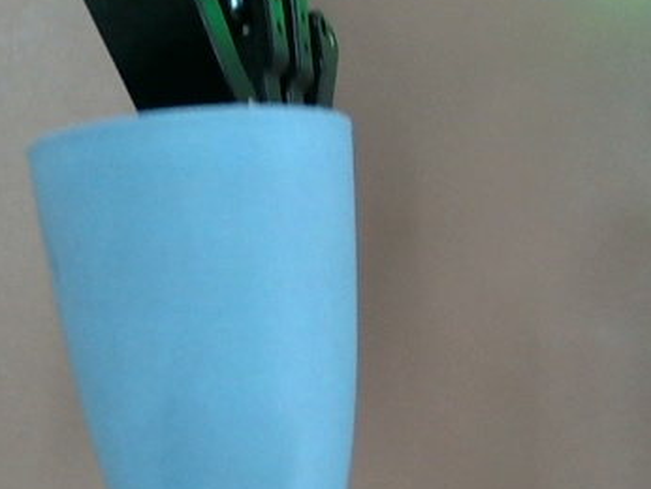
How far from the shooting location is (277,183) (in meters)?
0.17

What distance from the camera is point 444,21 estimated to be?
1.945ft

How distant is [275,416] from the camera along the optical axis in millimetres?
166

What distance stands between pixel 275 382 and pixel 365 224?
1.230ft

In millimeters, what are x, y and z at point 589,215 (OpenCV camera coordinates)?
(210, -22, 594)

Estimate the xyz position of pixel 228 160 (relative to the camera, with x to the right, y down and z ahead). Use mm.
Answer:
(-21, -18, 161)

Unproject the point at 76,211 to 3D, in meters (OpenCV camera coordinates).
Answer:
(-0.057, -0.007, 0.165)

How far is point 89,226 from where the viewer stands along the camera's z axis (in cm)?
16.4

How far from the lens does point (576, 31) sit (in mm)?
628

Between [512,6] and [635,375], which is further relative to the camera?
[512,6]

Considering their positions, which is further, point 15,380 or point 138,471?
point 15,380

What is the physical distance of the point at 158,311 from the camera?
0.16 metres

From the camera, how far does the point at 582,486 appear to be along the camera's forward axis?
54.2cm

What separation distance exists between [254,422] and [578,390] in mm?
452

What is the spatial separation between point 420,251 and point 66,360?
261mm

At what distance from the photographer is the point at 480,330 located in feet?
1.79

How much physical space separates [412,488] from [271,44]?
14.95 inches

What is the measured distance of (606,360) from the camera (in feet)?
1.87

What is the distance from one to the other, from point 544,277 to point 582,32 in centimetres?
21.2

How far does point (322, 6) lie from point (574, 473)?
0.40m

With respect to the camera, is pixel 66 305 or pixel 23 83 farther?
pixel 23 83

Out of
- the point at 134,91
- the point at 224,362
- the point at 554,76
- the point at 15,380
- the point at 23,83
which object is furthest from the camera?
the point at 554,76

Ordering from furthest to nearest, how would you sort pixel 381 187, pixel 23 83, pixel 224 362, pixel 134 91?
pixel 381 187 > pixel 23 83 > pixel 134 91 > pixel 224 362
